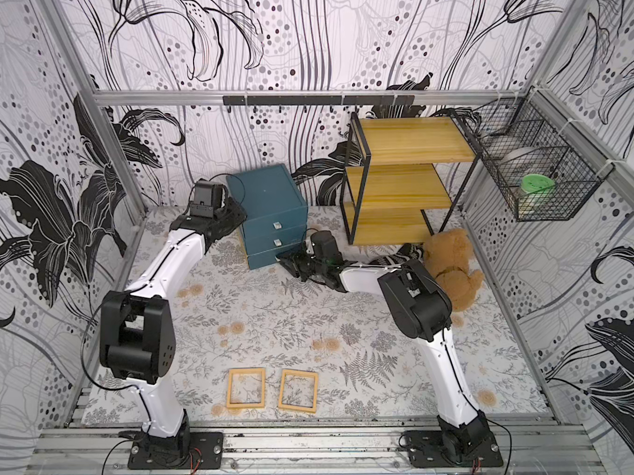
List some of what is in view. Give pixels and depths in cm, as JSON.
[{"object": "yellow brooch box", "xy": [299, 389], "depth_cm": 84.0}, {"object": "black wire basket", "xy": [537, 159], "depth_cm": 80.2}, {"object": "yellow black shelf rack", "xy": [404, 178], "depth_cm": 108.2}, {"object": "white bowl in basket", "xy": [513, 153], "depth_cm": 83.5}, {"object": "green lid container", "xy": [531, 183], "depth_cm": 80.9}]
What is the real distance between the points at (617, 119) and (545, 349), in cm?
57.3
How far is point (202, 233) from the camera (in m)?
0.644
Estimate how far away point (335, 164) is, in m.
1.138
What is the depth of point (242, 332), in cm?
93.7
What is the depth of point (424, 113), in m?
1.002
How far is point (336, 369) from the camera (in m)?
0.870
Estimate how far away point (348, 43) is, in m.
0.855
